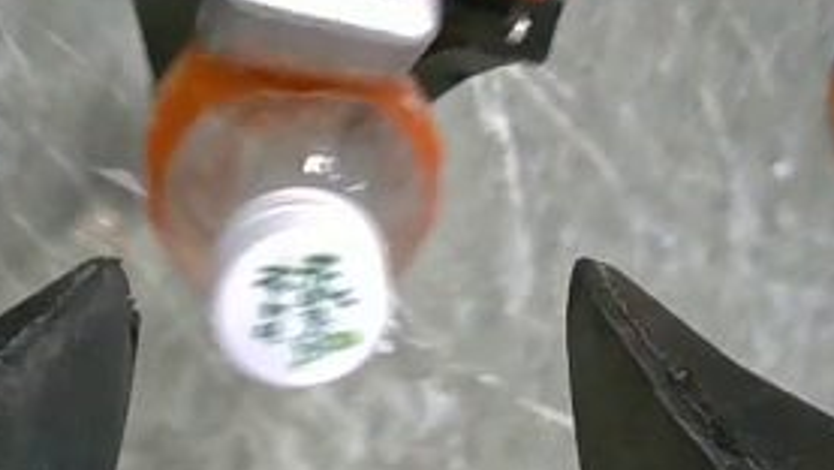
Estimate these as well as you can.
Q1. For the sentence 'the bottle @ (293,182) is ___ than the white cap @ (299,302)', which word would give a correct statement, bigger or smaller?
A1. Bigger

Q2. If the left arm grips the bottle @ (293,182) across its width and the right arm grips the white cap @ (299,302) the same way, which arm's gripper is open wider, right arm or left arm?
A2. Left arm

